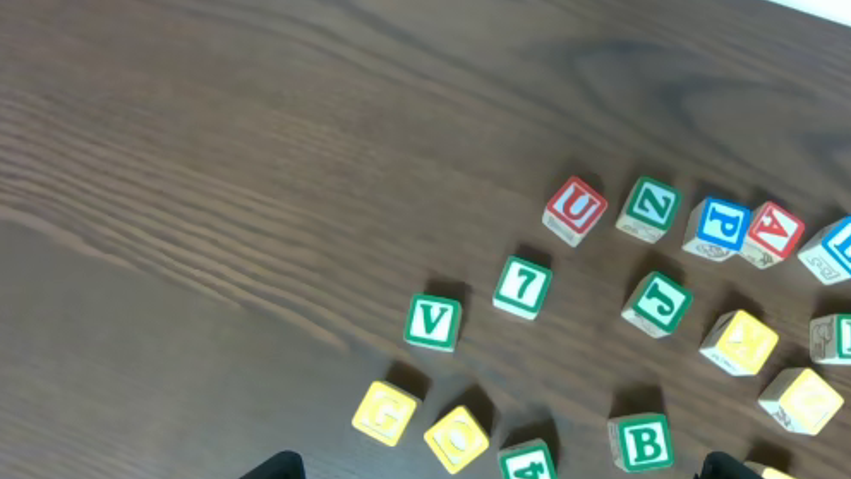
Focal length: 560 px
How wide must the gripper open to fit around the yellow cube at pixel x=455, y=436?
3.1 centimeters.
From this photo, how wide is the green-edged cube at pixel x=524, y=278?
3.0 centimeters.
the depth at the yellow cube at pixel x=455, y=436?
33.4 centimeters.
